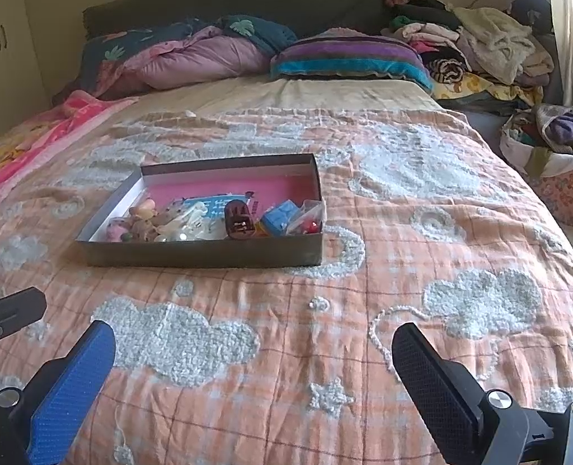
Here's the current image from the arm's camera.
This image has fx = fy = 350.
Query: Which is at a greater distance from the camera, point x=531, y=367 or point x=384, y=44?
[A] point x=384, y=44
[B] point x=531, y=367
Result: A
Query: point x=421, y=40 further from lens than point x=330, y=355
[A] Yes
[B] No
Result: A
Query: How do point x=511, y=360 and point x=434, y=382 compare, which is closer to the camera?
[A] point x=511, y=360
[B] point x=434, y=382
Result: B
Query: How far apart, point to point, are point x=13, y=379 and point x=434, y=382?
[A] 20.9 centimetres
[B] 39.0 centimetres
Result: B
